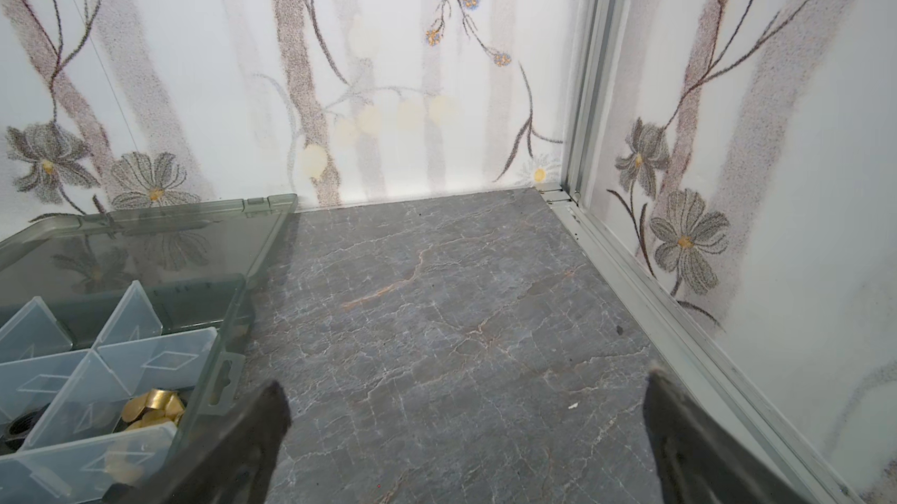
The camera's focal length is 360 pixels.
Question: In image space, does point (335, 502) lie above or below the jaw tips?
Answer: Below

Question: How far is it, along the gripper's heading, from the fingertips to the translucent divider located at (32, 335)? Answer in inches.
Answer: 5.2in

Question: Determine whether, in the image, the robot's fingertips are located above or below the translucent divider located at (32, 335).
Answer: Below

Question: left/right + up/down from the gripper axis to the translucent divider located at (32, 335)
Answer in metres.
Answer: Left by 0.325m and down by 0.117m

